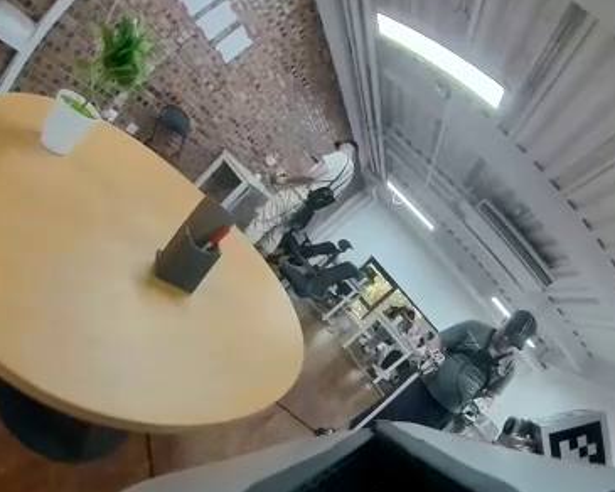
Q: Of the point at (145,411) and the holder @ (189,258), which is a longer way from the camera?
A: Ranking the point at (145,411) and the holder @ (189,258) by depth, the farther comes out as the holder @ (189,258).
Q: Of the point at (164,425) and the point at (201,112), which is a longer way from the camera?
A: Ranking the point at (164,425) and the point at (201,112) by depth, the farther comes out as the point at (201,112).
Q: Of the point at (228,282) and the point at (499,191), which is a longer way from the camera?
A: Ranking the point at (228,282) and the point at (499,191) by depth, the farther comes out as the point at (499,191).
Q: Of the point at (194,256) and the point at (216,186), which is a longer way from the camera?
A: Ranking the point at (194,256) and the point at (216,186) by depth, the farther comes out as the point at (216,186).
